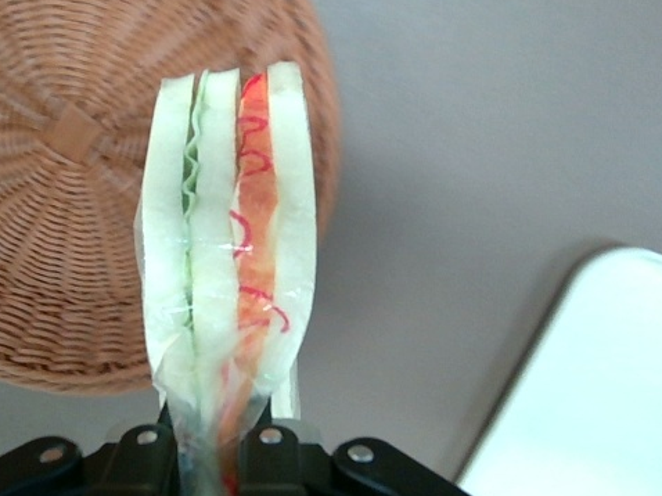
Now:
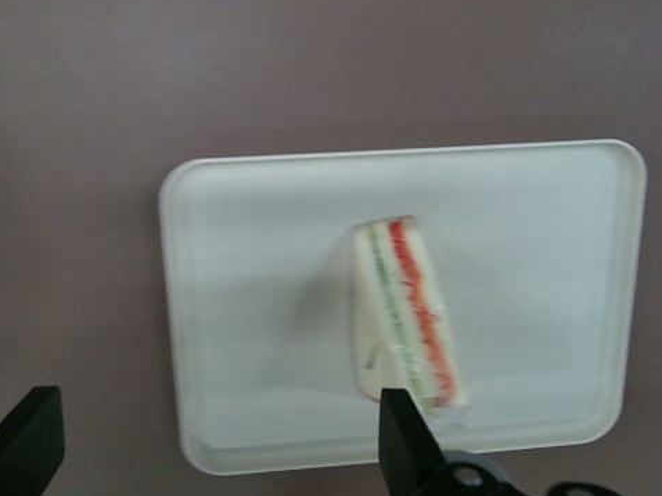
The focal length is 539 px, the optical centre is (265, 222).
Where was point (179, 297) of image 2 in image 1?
[527, 378]
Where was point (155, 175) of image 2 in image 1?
[579, 243]
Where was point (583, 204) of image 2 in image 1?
out of view
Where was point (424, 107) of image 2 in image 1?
out of view
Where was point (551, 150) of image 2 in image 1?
out of view
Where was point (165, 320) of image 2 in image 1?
[493, 393]
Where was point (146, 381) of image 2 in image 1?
[434, 444]
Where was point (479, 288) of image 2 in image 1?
out of view
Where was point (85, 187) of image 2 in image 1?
[496, 225]
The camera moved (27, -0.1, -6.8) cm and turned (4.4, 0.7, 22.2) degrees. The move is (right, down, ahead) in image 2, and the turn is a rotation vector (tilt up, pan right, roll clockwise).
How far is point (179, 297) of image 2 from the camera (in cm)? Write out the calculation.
Same point in image 1: (527, 378)
Lens distortion: small
With the camera's turn undone = (527, 378) rotated by (-4.4, -0.7, -22.2) degrees = (571, 310)
Disparity in x = 571 - 179 = 392 px
Pixels from centre = 571 - 265 = 306 px
Depth = (focal length · move right - pixels from centre · move ahead) / disparity = (539 · 27 - 306 · (-6.8)) / 392 = (14553 - (-2080.8)) / 392 = 16633.8 / 392 = 42.4 cm
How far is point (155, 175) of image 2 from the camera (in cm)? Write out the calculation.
Same point in image 1: (579, 243)
Lens distortion: small
With the camera's turn undone = (579, 243) rotated by (-4.4, -0.7, -22.2) degrees = (562, 165)
Disparity in x = 562 - 155 = 407 px
Pixels from centre = 562 - 265 = 297 px
Depth = (focal length · move right - pixels from centre · move ahead) / disparity = (539 · 27 - 297 · (-6.8)) / 407 = (14553 - (-2019.6)) / 407 = 16572.6 / 407 = 40.7 cm
